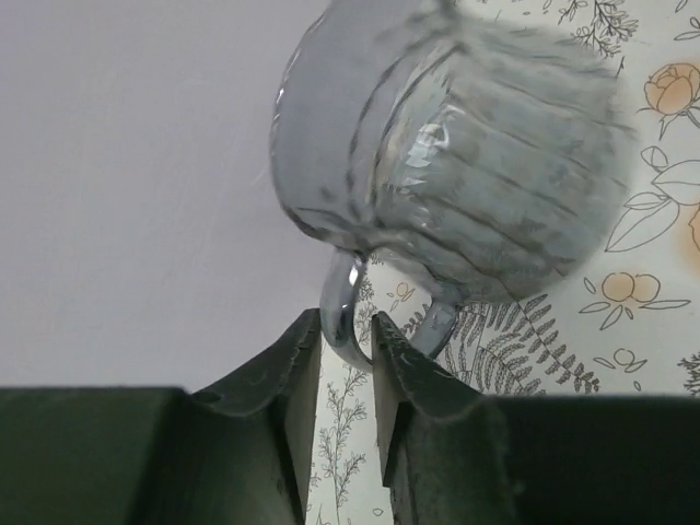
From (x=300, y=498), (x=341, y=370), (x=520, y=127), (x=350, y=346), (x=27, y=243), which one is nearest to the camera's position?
(x=300, y=498)

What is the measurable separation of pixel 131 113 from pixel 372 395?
0.572 feet

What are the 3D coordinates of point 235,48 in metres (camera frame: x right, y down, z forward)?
(-0.053, -0.100, 0.194)

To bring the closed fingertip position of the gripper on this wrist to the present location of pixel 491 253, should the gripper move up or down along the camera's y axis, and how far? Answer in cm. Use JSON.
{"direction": "up", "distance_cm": 2.3}

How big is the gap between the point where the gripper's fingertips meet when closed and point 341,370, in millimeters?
104

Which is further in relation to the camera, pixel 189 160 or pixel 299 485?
pixel 189 160

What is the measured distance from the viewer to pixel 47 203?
6.64 inches

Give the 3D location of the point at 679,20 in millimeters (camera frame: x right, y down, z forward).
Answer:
(117, -88, 151)

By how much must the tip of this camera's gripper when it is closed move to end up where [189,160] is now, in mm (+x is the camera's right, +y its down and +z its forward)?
(-73, -69, 48)

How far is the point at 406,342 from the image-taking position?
110 millimetres

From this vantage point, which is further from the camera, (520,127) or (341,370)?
(341,370)

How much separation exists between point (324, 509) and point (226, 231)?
0.528 ft

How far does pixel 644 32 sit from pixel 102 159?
21.9 cm

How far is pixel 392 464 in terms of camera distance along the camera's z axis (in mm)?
76

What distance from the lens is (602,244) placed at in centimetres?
15.6

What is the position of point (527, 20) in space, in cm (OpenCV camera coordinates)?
(8.2, -11.5, 19.7)

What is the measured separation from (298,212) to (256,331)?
0.134 meters

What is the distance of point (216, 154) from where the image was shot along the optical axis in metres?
0.204

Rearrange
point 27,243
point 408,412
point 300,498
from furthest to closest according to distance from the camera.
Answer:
point 27,243 > point 300,498 > point 408,412

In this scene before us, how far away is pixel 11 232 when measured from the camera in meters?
0.164

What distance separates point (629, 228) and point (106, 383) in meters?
0.235

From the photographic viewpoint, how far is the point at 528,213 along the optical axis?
0.131 metres

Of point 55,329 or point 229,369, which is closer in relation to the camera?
point 55,329

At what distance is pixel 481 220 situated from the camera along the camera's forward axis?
125 millimetres

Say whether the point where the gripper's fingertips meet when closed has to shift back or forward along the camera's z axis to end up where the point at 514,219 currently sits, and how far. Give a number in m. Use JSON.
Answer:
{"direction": "back", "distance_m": 0.021}

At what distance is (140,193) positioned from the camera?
0.188m

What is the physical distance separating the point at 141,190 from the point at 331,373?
141mm
